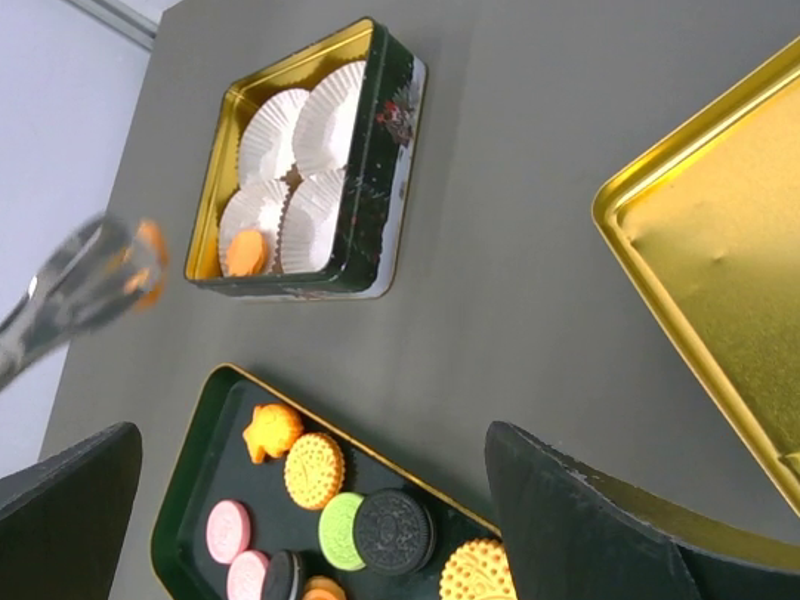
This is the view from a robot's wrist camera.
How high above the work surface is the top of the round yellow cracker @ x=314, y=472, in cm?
1.6 cm
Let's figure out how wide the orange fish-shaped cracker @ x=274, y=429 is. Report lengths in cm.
3.7 cm
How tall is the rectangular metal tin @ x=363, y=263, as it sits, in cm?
5.2 cm
